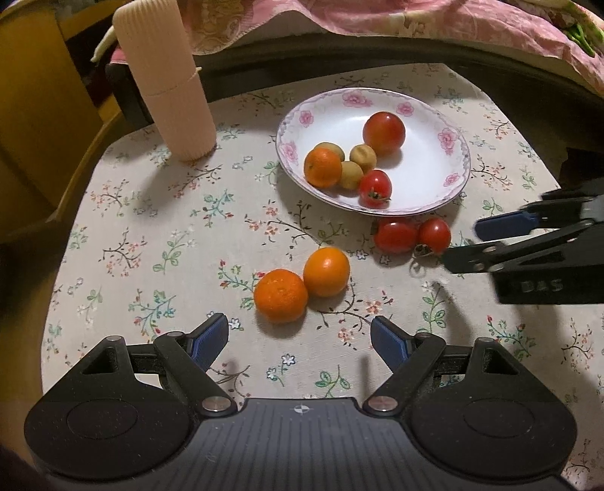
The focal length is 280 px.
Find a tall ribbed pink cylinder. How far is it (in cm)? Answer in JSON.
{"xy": [165, 79], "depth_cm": 19.0}
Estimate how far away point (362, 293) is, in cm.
20.2
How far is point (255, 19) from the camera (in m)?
0.213
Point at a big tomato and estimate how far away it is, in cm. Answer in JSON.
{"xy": [383, 128], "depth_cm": 22.9}
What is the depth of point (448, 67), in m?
0.280
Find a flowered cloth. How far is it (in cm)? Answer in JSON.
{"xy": [150, 246], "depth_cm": 23.3}
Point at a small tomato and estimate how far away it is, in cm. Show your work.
Location: (374, 188)
Edge pixels: (358, 186), (392, 191)
Apparent span = sqrt((392 - 358)^2 + (191 - 186)^2) = 34 px
Physical span ≈ 2.7 cm
Distance = focal length * physical span / apparent span = 280 * 2.7 / 34 = 22.2 cm
